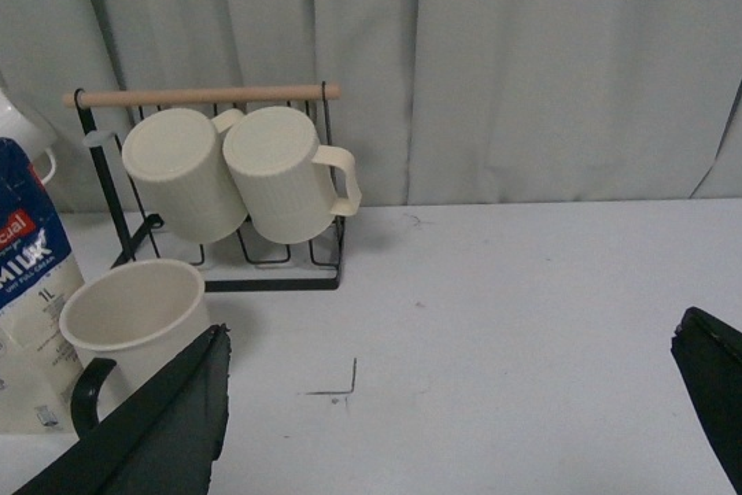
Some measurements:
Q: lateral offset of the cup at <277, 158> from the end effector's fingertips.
9.1 cm to the left.
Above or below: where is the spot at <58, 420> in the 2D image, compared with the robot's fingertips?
Below.
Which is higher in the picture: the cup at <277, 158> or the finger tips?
The cup at <277, 158>.
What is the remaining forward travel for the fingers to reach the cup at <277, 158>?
30.2 cm.
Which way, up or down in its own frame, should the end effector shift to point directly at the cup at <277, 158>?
Down.
